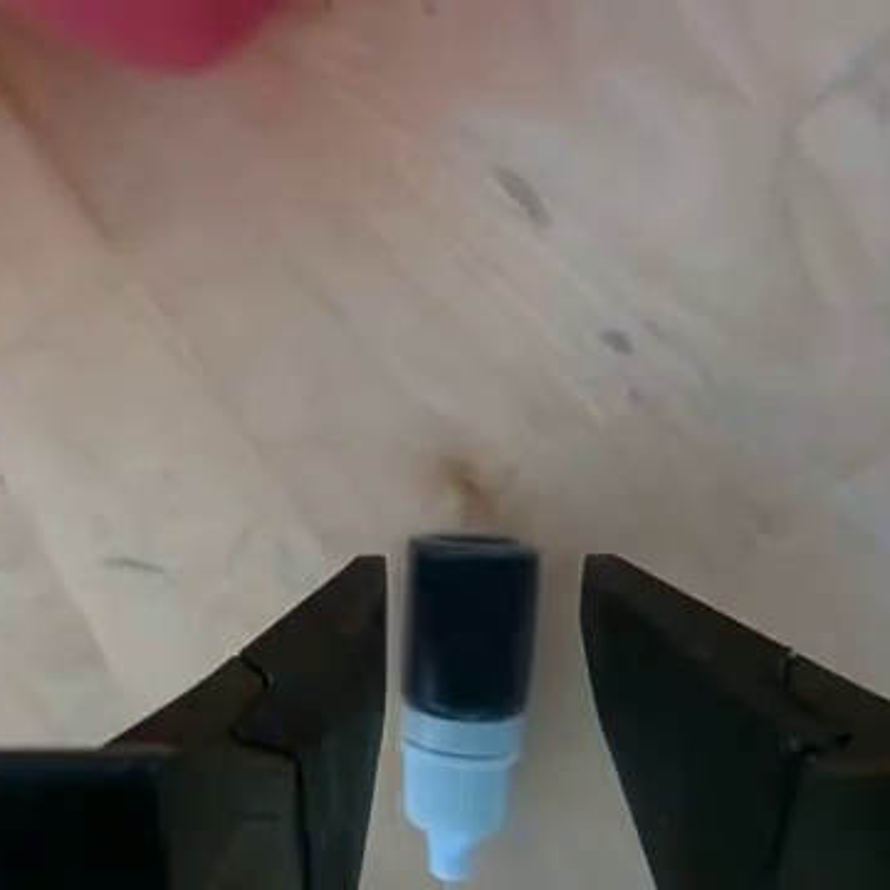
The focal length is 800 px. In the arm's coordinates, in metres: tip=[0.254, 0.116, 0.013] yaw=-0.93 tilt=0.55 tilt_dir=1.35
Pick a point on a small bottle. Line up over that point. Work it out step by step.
Small bottle: pixel (470, 629)
Going straight down, the gripper lands at: (481, 583)
Gap right in the picture ≈ -0.001 m
Gap up in the picture ≈ -0.006 m
Picture right, in the arm's axes = (cos(yaw), sin(yaw)) = (cos(-0.93), sin(-0.93)) = (0.598, -0.802)
Picture up, in the arm's axes = (-sin(yaw), cos(yaw)) = (0.802, 0.598)
Move = gap right × picture right + gap up × picture up = -0.001 × (0.598, -0.802) + (-0.006) × (0.802, 0.598) = (-0.005, -0.003) m
New position = tip + move = (0.254, 0.116) + (-0.005, -0.003) = (0.249, 0.113) m
Length of the move = √((-0.005)² + (-0.003)²) = 0.006 m
Already lined up (within 0.02 m)? 0.006 < 0.02, so yes
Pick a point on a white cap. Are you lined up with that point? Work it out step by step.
White cap: pixel (438, 792)
Going straight down, the gripper lands at: (481, 583)
Gap right in the picture ≈ -0.005 m
Gap up in the picture ≈ -0.029 m
Picture right, in the arm's axes = (cos(yaw), sin(yaw)) = (cos(-0.93), sin(-0.93)) = (0.598, -0.802)
Picture up, in the arm's axes = (-sin(yaw), cos(yaw)) = (0.802, 0.598)
Move = gap right × picture right + gap up × picture up = -0.005 × (0.598, -0.802) + (-0.029) × (0.802, 0.598) = (-0.026, -0.013) m
New position = tip + move = (0.254, 0.116) + (-0.026, -0.013) = (0.228, 0.103) m
Length of the move = √((-0.026)² + (-0.013)²) = 0.029 m
Lined up (within 0.02 m)? 0.029 ≥ 0.02, so no
